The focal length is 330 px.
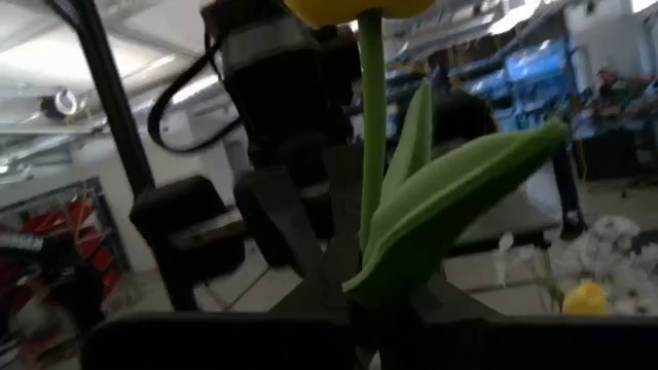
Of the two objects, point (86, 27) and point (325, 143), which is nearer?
point (325, 143)

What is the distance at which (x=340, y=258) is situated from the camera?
82 millimetres

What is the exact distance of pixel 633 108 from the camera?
383.0 cm

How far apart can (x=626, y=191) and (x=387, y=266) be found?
460.1 cm

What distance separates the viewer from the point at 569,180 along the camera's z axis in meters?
2.93

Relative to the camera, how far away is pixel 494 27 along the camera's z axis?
4.97 m

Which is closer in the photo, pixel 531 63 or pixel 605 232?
pixel 605 232

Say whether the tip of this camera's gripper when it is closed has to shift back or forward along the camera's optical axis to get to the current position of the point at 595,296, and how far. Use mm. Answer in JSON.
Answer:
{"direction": "forward", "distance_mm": 181}

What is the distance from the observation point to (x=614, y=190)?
11.821 ft

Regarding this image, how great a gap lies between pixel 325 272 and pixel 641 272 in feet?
1.32

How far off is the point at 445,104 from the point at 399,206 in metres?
0.13

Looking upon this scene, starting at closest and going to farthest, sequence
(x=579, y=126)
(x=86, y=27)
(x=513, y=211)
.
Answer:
(x=86, y=27), (x=513, y=211), (x=579, y=126)

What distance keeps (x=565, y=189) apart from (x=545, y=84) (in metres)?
2.52

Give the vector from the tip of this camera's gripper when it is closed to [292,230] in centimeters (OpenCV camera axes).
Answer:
(-2.6, -0.1, 2.4)

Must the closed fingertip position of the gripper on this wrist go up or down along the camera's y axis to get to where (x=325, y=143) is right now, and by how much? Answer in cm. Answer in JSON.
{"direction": "up", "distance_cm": 4.1}

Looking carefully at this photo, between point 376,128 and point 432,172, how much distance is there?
0.03 metres

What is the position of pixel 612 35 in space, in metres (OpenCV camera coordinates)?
(3.668, -1.976, 4.320)

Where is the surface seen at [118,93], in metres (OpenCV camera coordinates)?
(-0.362, -0.159, 0.562)

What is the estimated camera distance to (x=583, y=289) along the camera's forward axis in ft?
0.97

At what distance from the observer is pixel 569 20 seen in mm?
4549

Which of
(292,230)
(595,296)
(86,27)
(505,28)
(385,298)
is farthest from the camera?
(505,28)

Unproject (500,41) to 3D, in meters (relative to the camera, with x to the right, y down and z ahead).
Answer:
(2.518, -2.167, 4.949)

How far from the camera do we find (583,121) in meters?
4.28

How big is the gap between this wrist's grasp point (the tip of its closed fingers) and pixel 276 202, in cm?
5.4

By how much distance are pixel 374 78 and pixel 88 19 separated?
0.66 metres

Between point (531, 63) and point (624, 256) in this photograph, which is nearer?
point (624, 256)

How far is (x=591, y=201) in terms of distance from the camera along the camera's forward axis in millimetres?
3474
